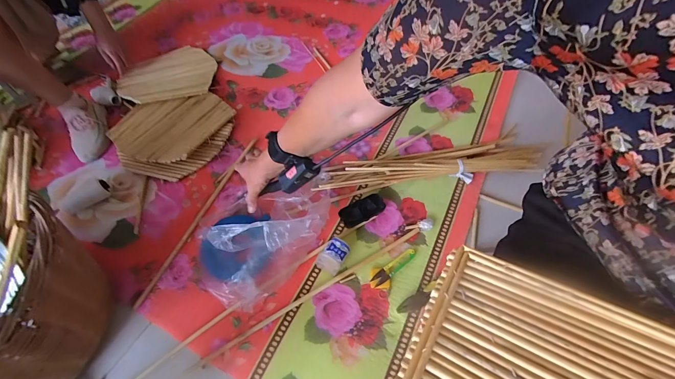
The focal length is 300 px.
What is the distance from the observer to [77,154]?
812 millimetres

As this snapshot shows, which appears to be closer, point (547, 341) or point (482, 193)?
point (547, 341)

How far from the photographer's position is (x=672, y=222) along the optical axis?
0.661 feet

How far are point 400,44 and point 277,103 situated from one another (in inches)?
29.20

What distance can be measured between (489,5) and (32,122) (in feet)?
4.036

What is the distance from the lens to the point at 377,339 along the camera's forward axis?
0.568 metres

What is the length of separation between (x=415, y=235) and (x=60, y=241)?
65.8 cm

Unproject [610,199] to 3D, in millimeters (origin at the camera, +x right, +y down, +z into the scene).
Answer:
(267, 10, 293)

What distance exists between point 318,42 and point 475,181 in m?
0.763

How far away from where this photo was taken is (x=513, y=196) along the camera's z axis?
0.728 m

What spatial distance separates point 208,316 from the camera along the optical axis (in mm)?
598

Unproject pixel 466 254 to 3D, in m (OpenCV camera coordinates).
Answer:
(0.124, 0.062, 0.287)

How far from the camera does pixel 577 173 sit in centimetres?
33.4

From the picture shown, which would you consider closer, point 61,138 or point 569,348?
point 569,348

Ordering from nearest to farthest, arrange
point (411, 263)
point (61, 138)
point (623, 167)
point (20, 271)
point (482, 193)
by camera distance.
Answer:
point (623, 167) < point (20, 271) < point (411, 263) < point (482, 193) < point (61, 138)

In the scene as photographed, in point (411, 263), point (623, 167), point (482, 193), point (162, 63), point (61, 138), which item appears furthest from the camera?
point (162, 63)

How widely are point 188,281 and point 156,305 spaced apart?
72mm

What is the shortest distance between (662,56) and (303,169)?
1.181ft

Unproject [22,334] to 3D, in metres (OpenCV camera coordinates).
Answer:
(-0.442, 0.203, 0.421)

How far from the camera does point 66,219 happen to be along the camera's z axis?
0.724m

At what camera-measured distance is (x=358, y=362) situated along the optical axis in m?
0.547

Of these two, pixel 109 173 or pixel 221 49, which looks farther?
pixel 221 49

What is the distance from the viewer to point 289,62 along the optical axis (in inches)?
40.91
